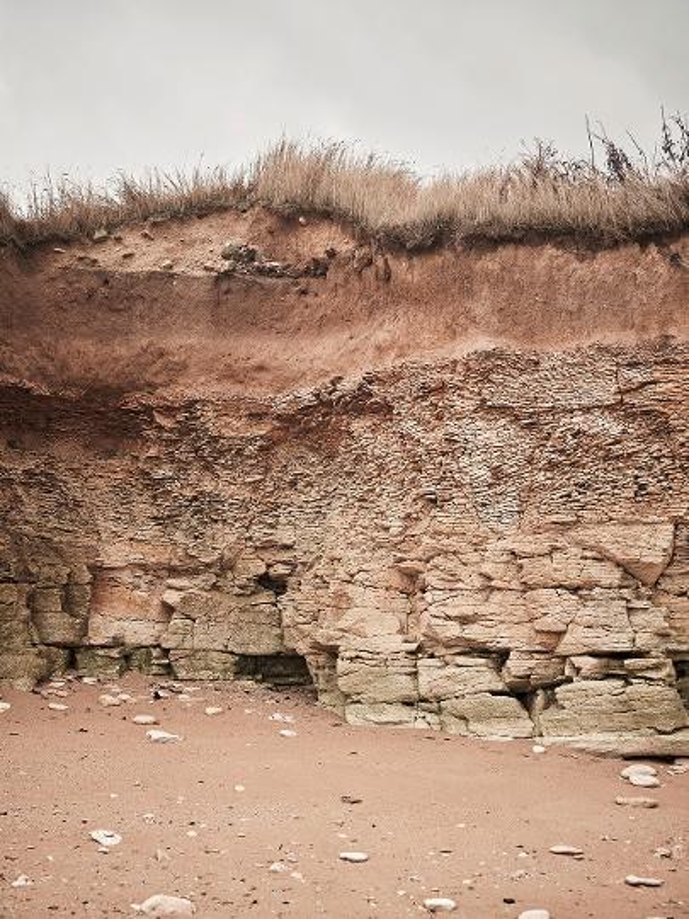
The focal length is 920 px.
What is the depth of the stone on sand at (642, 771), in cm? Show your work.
Endpoints: (620, 773), (657, 773)
True size ~ 23.9 cm
Size in the image = 657 - 620 = 37 px
Distance = focal length * true size / size in the image = 920 * 23.9 / 37 = 594.3 cm
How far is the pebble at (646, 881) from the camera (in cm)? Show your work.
Endpoints: (624, 879), (662, 885)
True size ~ 17.2 cm
Size in the image = sqrt((662 - 624)**2 + (885 - 879)**2) = 38 px
Distance = focal length * true size / size in the image = 920 * 17.2 / 38 = 416.4 cm
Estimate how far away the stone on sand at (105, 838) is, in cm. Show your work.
Endpoints: (89, 835), (121, 841)
True size ~ 15.6 cm
Size in the image = sqrt((121 - 89)**2 + (841 - 835)**2) = 33 px
Distance = focal length * true size / size in the image = 920 * 15.6 / 33 = 434.9 cm
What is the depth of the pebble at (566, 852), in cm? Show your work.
Endpoints: (549, 848), (583, 853)
True size ~ 16.9 cm
Size in the image = sqrt((583 - 549)**2 + (853 - 848)**2) = 34 px
Distance = focal length * true size / size in the image = 920 * 16.9 / 34 = 457.3 cm
